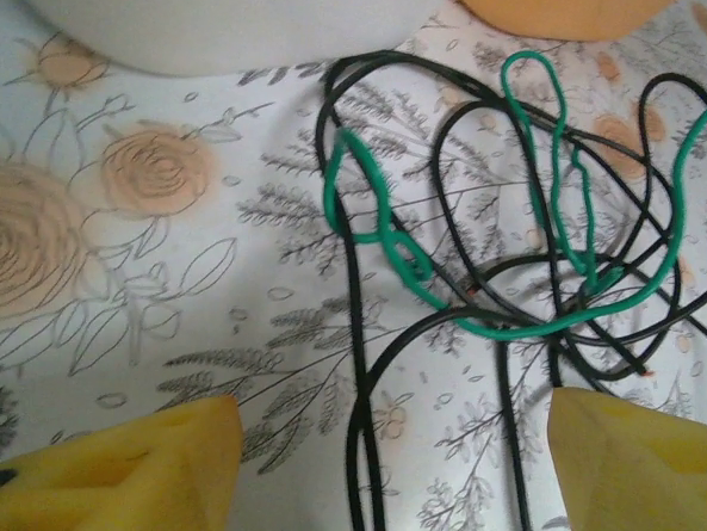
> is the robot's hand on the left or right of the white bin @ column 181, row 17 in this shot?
right
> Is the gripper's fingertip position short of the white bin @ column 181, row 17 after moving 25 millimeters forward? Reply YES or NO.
YES.
